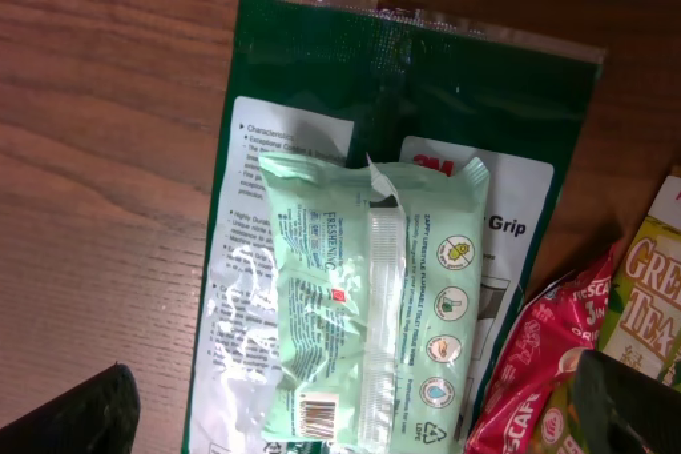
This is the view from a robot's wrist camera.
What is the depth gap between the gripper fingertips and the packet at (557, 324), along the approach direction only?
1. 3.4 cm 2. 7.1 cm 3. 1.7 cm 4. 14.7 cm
2. 7.1 cm
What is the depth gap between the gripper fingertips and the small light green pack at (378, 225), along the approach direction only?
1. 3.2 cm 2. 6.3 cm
2. 6.3 cm
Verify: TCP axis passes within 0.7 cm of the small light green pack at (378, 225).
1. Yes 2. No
2. No
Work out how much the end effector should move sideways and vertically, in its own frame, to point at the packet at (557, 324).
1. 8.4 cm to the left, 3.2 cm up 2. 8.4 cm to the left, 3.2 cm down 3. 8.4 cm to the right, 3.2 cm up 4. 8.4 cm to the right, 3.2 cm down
4. 8.4 cm to the right, 3.2 cm down
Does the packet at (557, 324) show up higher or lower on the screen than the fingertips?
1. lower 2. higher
2. higher
